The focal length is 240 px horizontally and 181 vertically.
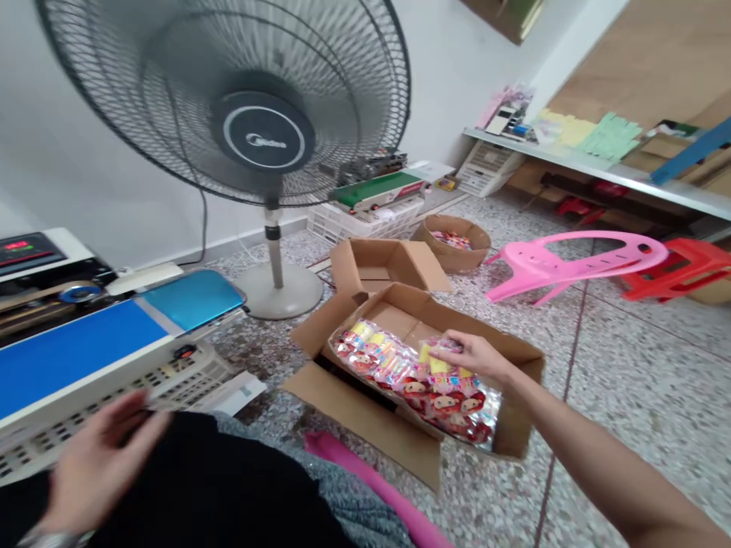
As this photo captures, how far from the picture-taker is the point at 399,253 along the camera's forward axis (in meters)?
1.193

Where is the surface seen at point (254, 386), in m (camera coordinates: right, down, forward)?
(-0.328, 0.441, 0.708)

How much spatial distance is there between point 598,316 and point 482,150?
1.904 meters

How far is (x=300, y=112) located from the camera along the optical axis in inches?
12.20

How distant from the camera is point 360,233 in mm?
1129

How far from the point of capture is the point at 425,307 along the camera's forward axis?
73.3cm

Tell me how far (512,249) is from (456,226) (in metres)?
0.354

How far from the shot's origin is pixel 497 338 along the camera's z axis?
0.650 metres

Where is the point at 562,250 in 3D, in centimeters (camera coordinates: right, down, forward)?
(160.2, -25.7, 198.8)

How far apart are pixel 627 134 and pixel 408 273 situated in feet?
7.937

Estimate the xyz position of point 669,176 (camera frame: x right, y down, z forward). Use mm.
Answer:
(2025, -872, 1638)

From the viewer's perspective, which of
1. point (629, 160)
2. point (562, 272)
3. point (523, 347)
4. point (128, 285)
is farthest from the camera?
point (629, 160)

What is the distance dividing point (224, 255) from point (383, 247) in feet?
2.518

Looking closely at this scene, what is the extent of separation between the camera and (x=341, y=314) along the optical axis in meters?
0.699

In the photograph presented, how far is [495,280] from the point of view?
150.1 centimetres

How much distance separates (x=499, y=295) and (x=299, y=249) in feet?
3.710

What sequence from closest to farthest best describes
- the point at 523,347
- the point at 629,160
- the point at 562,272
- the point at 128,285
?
1. the point at 128,285
2. the point at 523,347
3. the point at 562,272
4. the point at 629,160

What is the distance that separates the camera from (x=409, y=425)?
22.41 inches

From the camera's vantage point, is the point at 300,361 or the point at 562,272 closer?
the point at 300,361

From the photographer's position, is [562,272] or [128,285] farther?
[562,272]

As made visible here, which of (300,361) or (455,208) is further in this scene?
(455,208)

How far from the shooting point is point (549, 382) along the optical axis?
1.023 metres

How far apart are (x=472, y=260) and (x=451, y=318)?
700 millimetres
